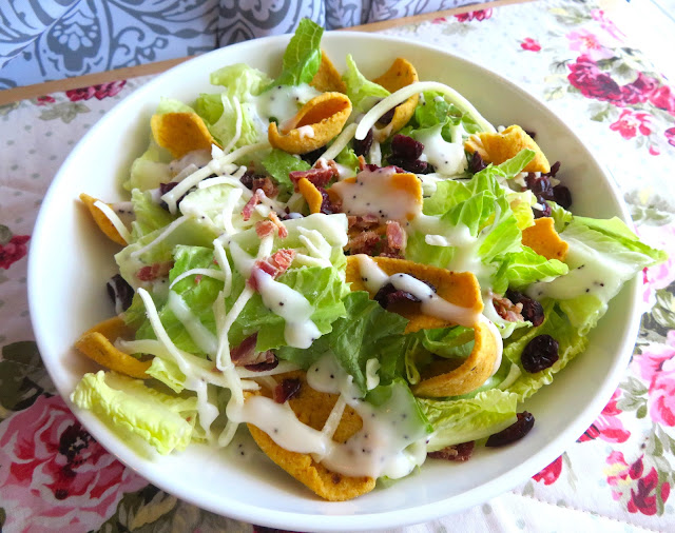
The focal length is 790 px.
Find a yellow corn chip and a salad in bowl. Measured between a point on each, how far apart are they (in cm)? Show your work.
Yellow corn chip: at (435, 276), depth ~ 23.6 cm
Salad in bowl: at (341, 273), depth ~ 23.5 cm
Offset across the image ~ 2.8 cm
Depth offset = 23.6 - 23.5 = 0.1 cm
Straight-line distance = sqrt(offset across the image**2 + depth offset**2) = sqrt(2.8**2 + 0.1**2) = 2.8 cm
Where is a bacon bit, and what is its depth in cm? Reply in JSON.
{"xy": [272, 265], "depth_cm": 22.8}
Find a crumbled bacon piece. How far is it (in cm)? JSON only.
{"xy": [455, 452], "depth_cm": 23.5}
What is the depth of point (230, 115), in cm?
28.8
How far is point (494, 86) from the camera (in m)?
0.307
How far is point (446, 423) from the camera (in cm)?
23.5
